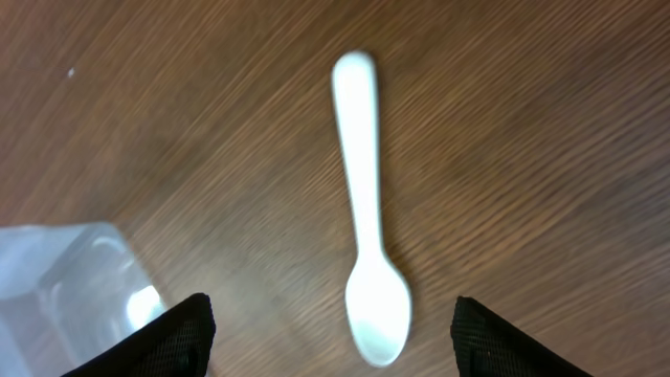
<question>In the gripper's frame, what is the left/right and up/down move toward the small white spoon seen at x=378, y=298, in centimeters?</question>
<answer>2.4 right, then 5.8 down</answer>
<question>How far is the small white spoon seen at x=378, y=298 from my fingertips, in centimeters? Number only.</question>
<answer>9.3</answer>
